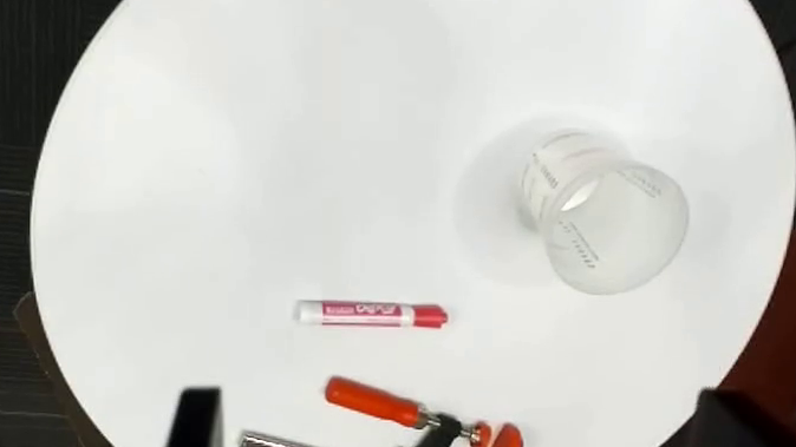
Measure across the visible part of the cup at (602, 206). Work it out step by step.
Actual span: about 9.1 cm
Opposite edges: (564, 280), (628, 158)
Span in the image = sqrt((628 - 564)^2 + (280 - 158)^2) = 138 px
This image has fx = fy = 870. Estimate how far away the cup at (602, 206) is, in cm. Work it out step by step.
Depth = focal length * actual span / span in the image = 870 * 9.1 / 138 = 57.4 cm
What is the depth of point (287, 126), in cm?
62.6
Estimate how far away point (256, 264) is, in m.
0.683
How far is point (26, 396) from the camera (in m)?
1.524
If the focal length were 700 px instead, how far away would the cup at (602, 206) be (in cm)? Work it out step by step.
Depth = focal length * actual span / span in the image = 700 * 9.1 / 138 = 46.2 cm
